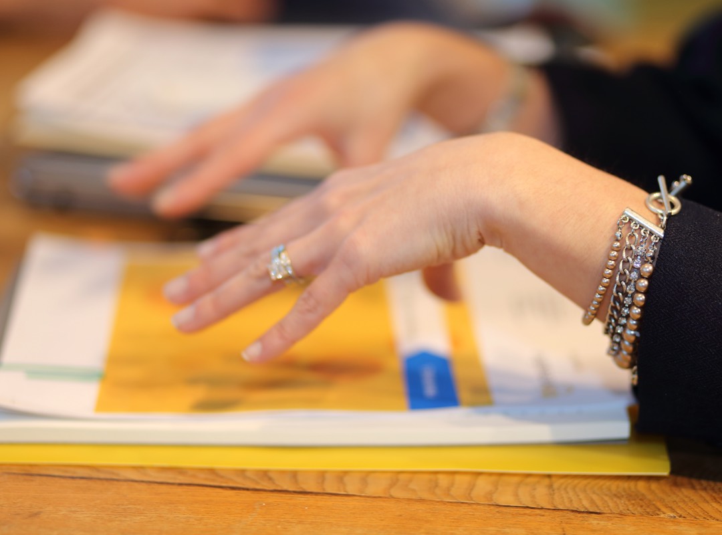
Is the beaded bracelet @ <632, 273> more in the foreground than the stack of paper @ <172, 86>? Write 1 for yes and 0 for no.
1
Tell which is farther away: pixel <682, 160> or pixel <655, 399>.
Pixel <682, 160> is further.
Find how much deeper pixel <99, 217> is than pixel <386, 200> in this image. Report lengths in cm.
15.2 cm.
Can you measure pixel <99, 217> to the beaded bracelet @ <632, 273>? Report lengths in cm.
Estimated: 27.6 cm.
